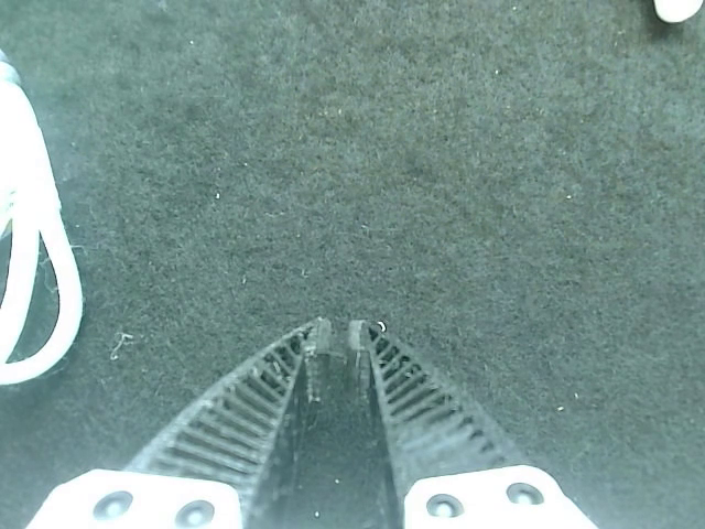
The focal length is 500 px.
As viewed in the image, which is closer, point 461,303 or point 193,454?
point 193,454

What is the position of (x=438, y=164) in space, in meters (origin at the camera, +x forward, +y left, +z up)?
(0.147, -0.022, 0.030)

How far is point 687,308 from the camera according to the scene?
14.0cm

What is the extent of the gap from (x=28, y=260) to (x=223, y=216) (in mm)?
55

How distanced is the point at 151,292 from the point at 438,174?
0.09 m

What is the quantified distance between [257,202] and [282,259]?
1.9 cm

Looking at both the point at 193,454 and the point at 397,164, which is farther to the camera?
the point at 397,164

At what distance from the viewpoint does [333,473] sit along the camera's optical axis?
0.461ft

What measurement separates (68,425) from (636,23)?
0.674ft

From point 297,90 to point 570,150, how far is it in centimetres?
8.3

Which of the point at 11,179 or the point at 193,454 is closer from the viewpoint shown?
the point at 193,454

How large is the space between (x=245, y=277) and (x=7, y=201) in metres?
0.07

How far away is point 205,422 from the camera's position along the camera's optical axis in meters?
0.10

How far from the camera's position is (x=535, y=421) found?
0.14 m

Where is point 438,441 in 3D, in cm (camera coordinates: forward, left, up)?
(9.0, -1.3, -3.2)

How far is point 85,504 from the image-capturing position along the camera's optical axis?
0.231 feet

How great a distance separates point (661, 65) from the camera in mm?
147

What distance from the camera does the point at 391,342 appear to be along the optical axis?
0.403ft

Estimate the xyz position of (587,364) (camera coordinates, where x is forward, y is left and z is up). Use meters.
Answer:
(0.140, -0.062, -0.028)

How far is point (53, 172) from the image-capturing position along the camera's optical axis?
6.04 inches

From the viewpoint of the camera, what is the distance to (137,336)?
0.15m
